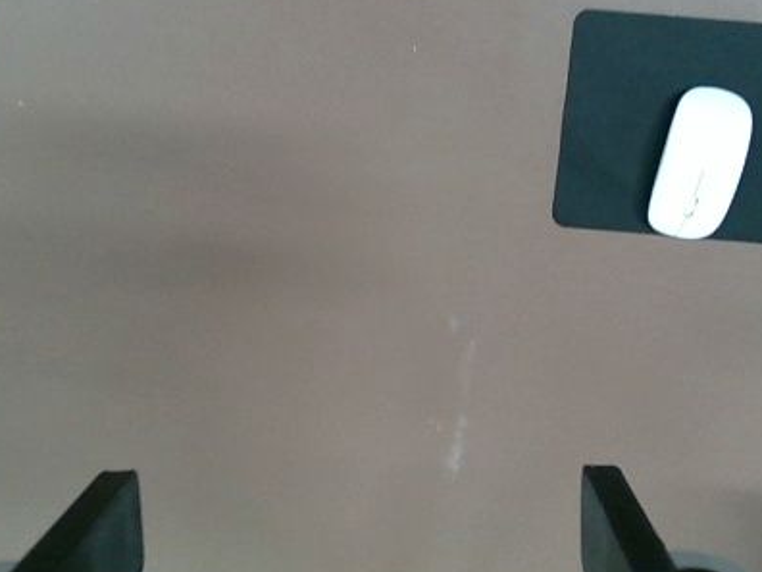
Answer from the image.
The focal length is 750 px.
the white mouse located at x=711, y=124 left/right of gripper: Right
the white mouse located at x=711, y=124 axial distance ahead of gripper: 37.5 cm
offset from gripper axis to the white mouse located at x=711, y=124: Right by 22.3 cm; up by 8.3 cm
